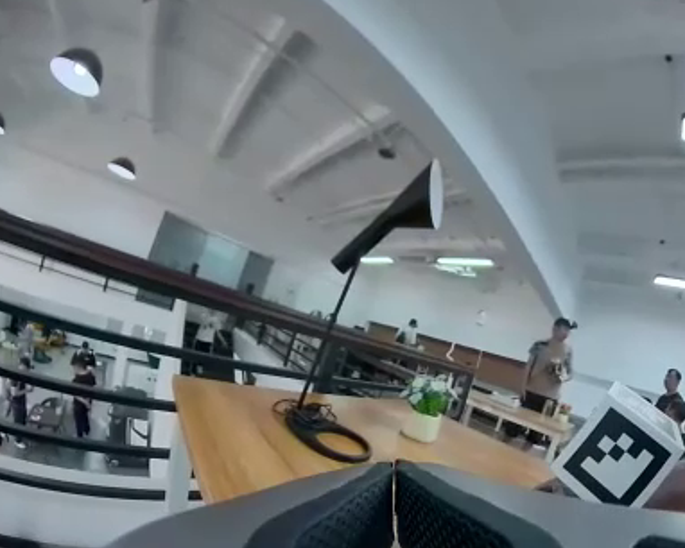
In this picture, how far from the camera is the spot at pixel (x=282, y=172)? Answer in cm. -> 556.4 cm or so.
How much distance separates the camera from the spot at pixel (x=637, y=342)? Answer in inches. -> Approximately 112.1 in.
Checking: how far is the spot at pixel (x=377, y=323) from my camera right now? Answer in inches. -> Its depth is about 256.4 in.
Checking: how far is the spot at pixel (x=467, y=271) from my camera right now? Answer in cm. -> Somewhere near 512.5 cm.
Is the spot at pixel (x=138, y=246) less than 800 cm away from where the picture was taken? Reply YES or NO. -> YES
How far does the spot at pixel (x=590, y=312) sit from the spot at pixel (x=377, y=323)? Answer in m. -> Close to 4.615 m.
